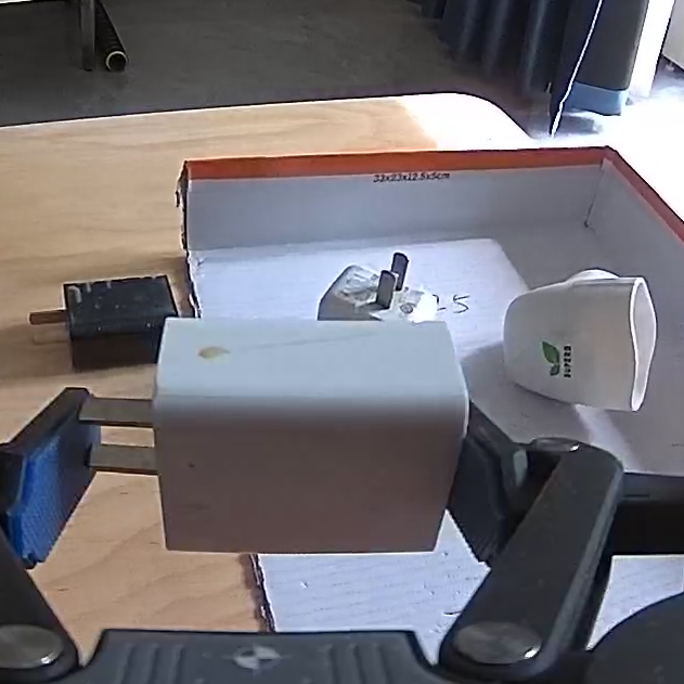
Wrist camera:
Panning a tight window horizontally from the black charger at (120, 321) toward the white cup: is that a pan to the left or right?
Right
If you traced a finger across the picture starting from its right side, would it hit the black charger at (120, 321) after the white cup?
Yes
